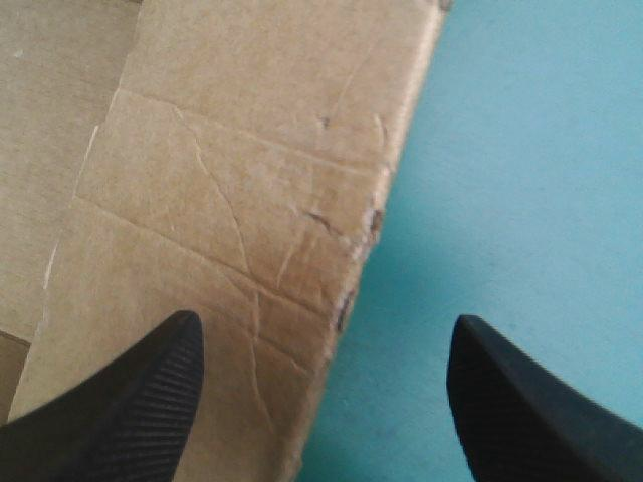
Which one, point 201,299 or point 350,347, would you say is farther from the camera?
point 350,347

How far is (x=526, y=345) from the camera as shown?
216 millimetres

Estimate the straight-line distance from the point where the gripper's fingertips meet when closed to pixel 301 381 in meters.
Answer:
0.017

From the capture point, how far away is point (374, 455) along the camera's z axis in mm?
227

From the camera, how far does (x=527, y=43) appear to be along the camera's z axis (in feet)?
0.705

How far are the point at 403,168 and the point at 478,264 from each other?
0.177 feet

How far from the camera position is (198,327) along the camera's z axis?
0.117 metres

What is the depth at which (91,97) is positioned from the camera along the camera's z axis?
9.40 inches

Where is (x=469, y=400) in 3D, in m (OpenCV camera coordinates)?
(0.032, 0.039, 0.107)

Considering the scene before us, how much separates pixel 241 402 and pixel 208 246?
4.4cm

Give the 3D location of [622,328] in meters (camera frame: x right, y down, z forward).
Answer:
(0.127, 0.047, 0.210)

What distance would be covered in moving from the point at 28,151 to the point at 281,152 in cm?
16.7

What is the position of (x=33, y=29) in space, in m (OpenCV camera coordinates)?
(-0.139, -0.091, 0.242)

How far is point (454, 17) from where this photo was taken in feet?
0.723

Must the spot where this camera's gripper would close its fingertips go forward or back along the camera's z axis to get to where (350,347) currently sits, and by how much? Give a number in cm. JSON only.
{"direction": "forward", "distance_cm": 10.5}

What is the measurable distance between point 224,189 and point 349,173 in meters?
0.038

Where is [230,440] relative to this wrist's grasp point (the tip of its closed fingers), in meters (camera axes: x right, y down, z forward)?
(-0.026, 0.029, 0.015)

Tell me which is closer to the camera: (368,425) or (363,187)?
(363,187)

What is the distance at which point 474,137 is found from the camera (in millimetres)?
218

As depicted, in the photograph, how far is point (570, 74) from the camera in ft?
0.697

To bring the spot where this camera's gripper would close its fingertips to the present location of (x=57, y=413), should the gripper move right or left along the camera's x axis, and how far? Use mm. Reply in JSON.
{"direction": "left", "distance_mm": 41}

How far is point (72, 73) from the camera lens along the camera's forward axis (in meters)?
0.240

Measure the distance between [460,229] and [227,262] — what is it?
118mm

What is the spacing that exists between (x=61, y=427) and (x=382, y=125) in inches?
3.85

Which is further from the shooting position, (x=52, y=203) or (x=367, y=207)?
(x=52, y=203)
